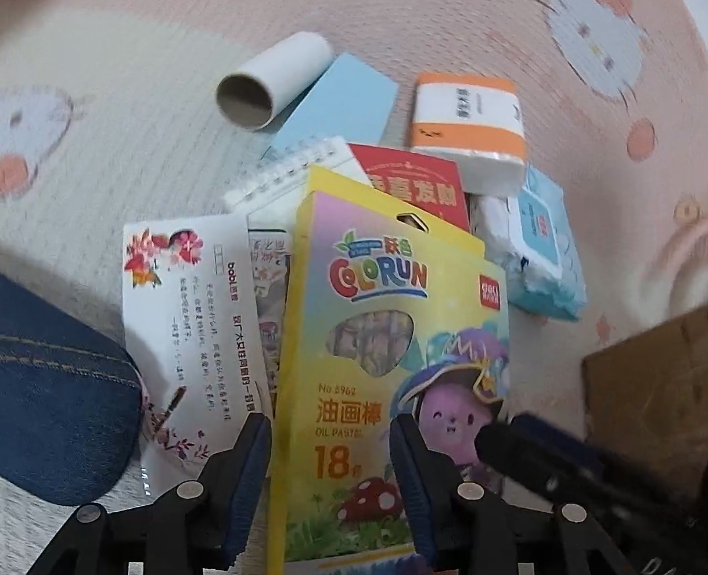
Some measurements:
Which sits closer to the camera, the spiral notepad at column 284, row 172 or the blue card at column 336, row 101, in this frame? spiral notepad
